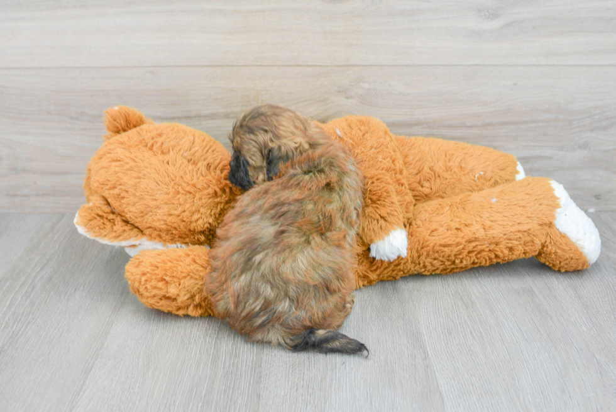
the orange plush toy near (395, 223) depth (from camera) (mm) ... 623
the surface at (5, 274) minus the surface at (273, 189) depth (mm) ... 111
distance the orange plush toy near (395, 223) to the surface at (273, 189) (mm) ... 141
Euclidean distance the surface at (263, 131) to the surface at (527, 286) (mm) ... 345
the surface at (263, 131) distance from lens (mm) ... 578
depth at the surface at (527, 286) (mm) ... 660
